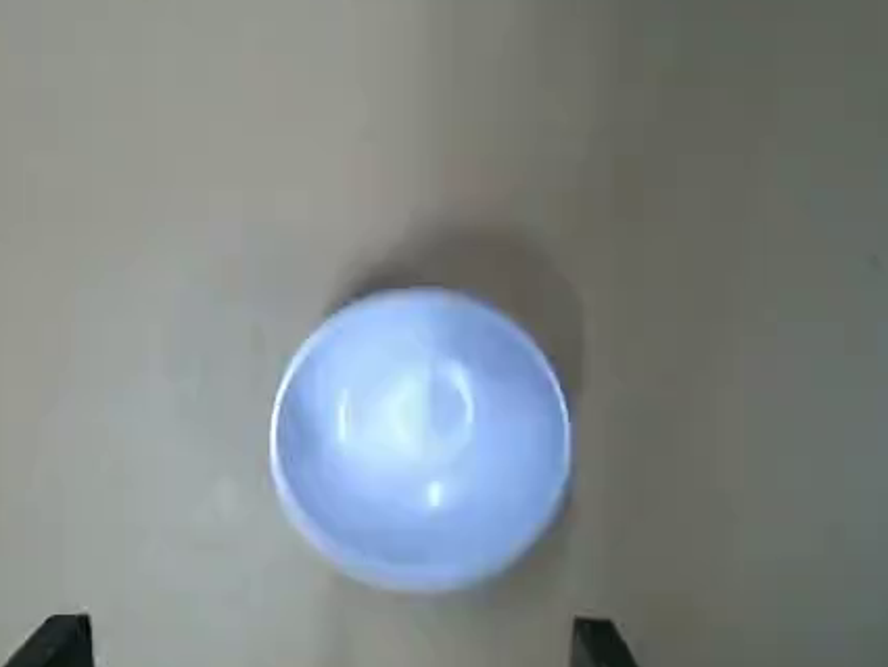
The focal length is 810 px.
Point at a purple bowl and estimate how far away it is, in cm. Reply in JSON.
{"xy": [423, 435], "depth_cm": 41.7}
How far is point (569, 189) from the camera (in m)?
0.404
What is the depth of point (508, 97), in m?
0.397
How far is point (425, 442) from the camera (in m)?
0.418
